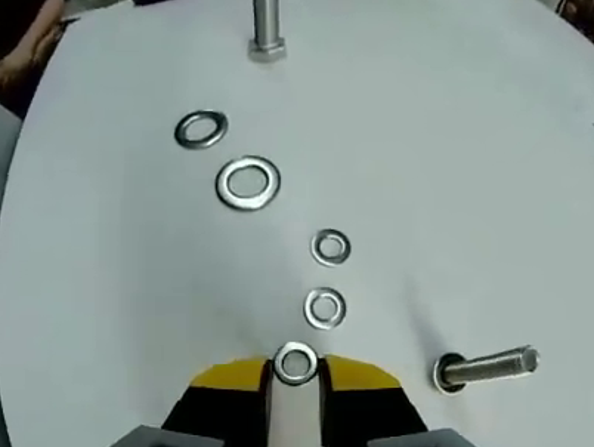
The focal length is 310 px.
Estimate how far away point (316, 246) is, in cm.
15.7
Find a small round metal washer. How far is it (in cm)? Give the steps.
Pixel: (257, 200)
Edge pixels: (216, 183), (278, 183)
Size in pixels = 278 - 216 = 62 px
Physical size ~ 3.5 cm
Distance = focal length * physical size / size in pixels = 310 * 3.5 / 62 = 17.5 cm
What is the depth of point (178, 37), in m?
0.272
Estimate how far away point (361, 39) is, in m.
0.261
